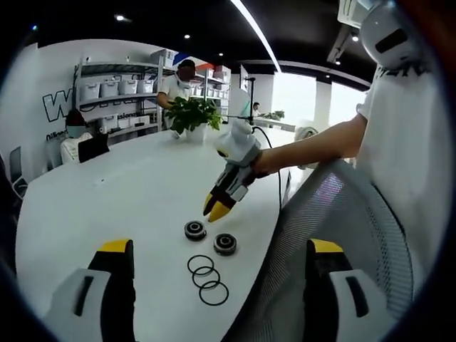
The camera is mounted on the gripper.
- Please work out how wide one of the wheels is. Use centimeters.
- 4 centimeters.
